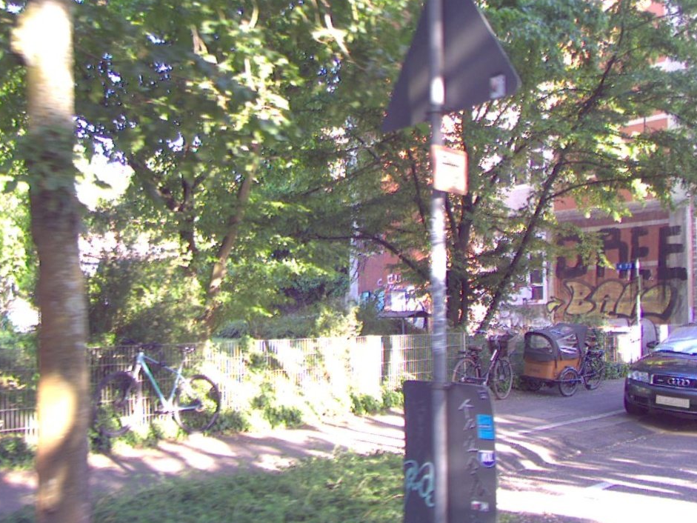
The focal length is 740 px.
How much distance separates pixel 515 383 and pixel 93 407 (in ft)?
24.3

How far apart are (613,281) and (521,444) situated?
46.6 feet

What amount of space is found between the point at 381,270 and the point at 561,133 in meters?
14.1

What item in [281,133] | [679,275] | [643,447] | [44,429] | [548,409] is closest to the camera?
[281,133]

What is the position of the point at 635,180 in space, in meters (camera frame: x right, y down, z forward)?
(6.66, -1.81, 19.42)

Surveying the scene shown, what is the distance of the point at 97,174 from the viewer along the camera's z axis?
9.92ft

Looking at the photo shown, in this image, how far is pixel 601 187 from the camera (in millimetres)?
18952

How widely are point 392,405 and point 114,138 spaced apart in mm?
8131

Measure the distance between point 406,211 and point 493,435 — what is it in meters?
9.12

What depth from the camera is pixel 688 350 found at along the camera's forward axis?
11890mm

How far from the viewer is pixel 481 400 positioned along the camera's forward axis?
12.8 metres

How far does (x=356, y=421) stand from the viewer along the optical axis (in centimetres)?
1027

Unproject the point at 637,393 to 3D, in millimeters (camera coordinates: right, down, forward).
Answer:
(4134, 1897, 11724)

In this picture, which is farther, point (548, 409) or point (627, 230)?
point (627, 230)

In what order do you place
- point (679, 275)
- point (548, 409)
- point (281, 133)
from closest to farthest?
point (281, 133), point (548, 409), point (679, 275)

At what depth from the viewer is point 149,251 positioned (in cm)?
994

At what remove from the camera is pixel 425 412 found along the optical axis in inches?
440

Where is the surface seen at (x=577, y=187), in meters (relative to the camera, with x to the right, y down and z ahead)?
(5.41, -1.71, 19.54)

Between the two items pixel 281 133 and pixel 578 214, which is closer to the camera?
pixel 281 133

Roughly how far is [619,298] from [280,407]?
48.7 feet

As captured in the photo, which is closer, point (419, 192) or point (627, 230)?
point (419, 192)

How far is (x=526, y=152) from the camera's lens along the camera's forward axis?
2052 centimetres

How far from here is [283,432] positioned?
9227 millimetres
